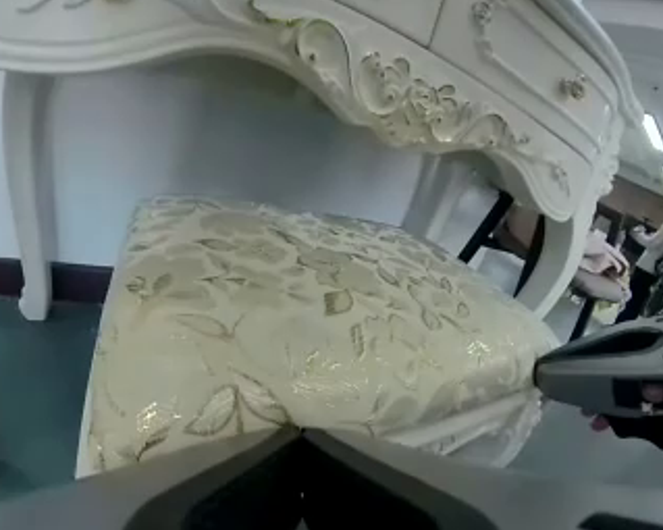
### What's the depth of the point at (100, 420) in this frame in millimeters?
Roughly 90 millimetres.

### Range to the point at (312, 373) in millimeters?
Roughly 119 millimetres.

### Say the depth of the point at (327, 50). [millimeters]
Roughly 215 millimetres.

